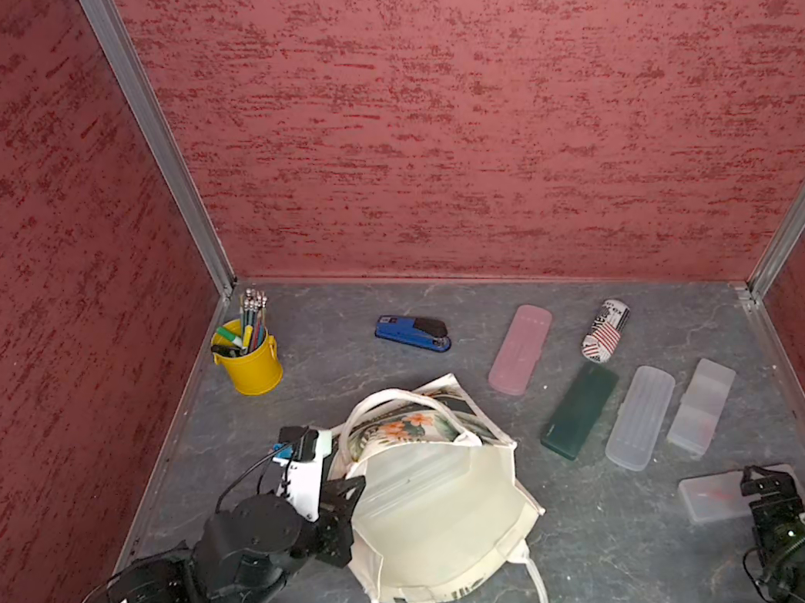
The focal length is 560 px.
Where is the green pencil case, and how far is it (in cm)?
(581, 408), 103.3 cm
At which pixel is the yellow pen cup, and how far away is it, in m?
(243, 343), 0.988 m
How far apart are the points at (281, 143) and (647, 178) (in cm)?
67.8
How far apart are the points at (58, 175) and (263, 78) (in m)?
0.336
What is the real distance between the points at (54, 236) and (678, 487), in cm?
100.1
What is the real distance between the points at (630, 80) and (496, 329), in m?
0.514
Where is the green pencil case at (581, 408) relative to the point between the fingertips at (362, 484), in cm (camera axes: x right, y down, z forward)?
33.7, -4.3, 36.6
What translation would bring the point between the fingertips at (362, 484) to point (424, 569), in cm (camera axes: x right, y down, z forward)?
6.6, 14.6, 10.6
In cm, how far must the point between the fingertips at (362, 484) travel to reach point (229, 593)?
20.9
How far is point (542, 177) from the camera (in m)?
1.053
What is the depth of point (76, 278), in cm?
79.9
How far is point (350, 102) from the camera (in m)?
0.940
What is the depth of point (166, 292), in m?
1.042
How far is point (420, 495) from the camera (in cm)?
87.5
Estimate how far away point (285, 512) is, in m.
0.479
